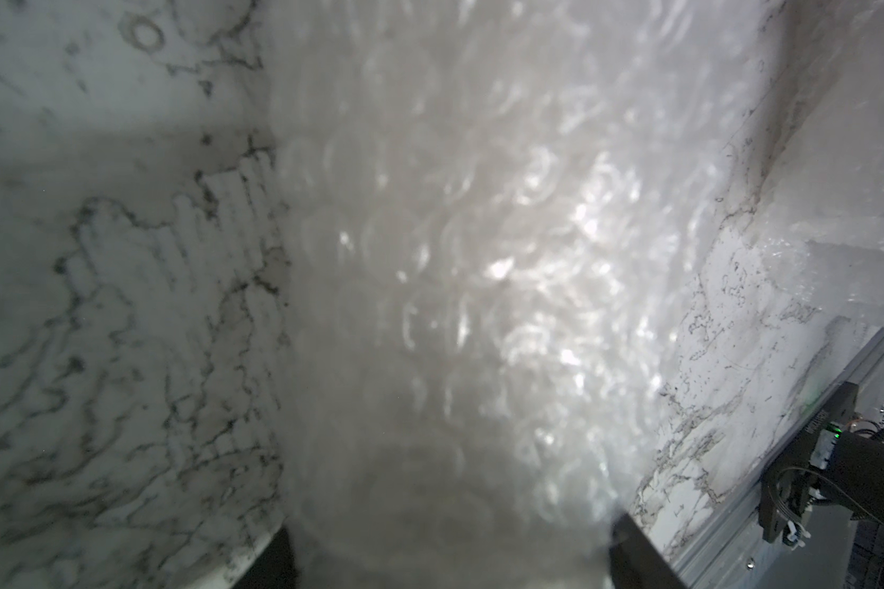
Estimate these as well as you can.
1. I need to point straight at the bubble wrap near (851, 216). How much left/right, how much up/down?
Slide 19.5 cm right and 3.9 cm up.
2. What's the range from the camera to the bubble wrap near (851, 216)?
About 16.9 cm from the camera.
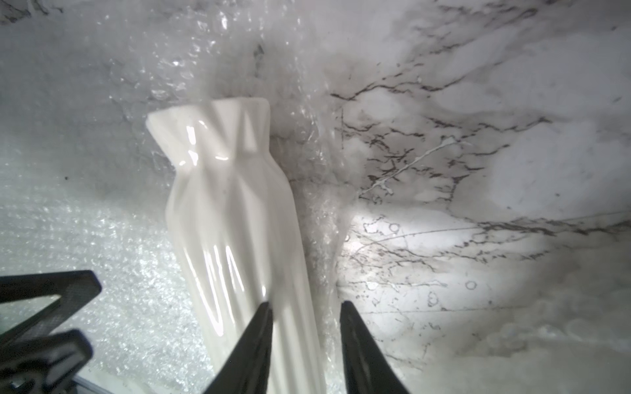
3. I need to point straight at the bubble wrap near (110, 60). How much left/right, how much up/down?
Slide 12.6 cm left and 9.5 cm up.
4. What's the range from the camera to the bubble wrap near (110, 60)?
About 13.9 cm from the camera.
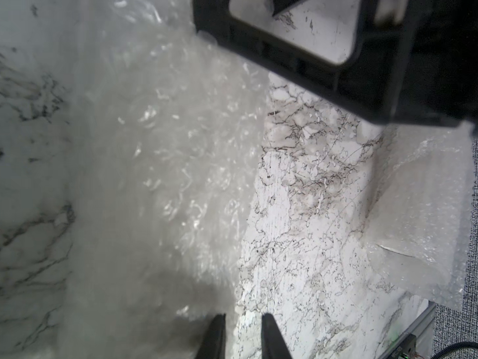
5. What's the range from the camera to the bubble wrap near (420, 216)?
About 24.9 cm from the camera.
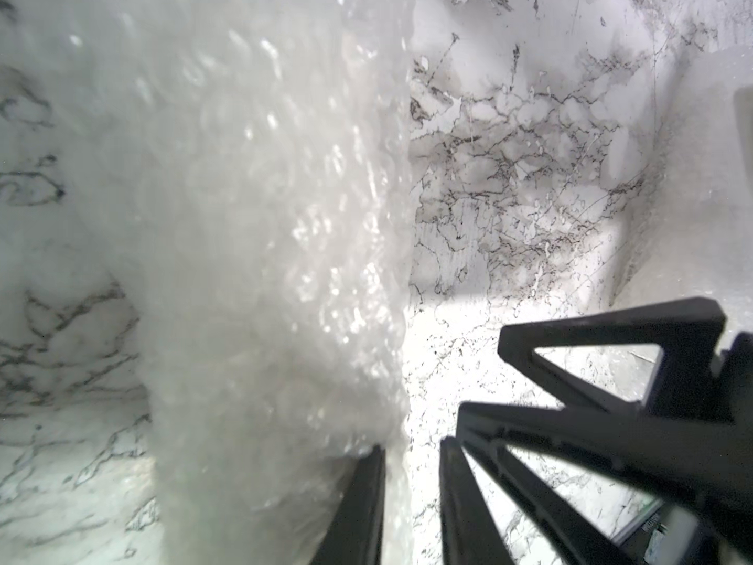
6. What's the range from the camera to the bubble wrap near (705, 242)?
About 26.6 cm from the camera.
